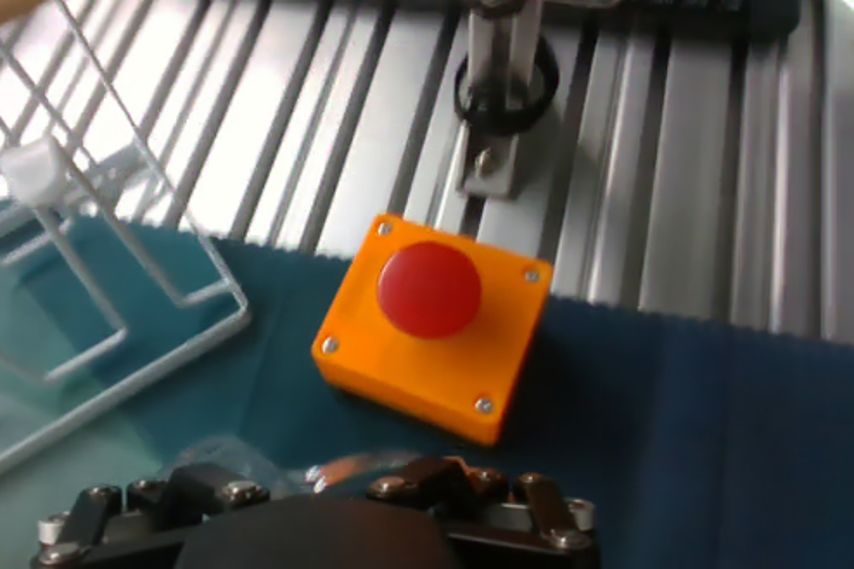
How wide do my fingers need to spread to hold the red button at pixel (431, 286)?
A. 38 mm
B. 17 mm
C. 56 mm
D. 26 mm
A
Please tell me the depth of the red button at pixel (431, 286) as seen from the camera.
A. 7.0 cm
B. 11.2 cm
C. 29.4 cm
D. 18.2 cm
C
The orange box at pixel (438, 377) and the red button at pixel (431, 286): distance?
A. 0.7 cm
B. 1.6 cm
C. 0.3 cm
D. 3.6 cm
D
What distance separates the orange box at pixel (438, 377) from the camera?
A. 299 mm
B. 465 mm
A
